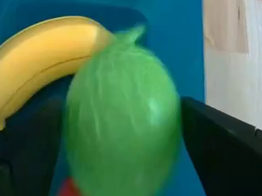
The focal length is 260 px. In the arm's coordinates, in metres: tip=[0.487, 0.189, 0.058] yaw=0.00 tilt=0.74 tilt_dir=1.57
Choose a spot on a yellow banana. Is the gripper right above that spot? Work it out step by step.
Yellow banana: pixel (37, 65)
Spot straight below the gripper: (127, 107)
Gap right in the image ≈ -0.047 m
Gap up in the image ≈ 0.028 m
Image right, in the arm's axes = (cos(yaw), sin(yaw)) = (cos(0.00), sin(0.00)) = (1.000, 0.000)
Image up, in the arm's axes = (-sin(yaw), cos(yaw)) = (0.000, 1.000)
Move = gap right * image right + gap up * image up = -0.047 * (1.000, 0.000) + 0.028 * (0.000, 1.000) = (-0.047, 0.028) m
New position = tip + move = (0.487, 0.189) + (-0.047, 0.028) = (0.440, 0.217) m
Length of the move = sqrt((-0.047)^2 + 0.028^2) = 0.055 m
Lined up (within 0.02 m)? 0.055 >= 0.02, so no
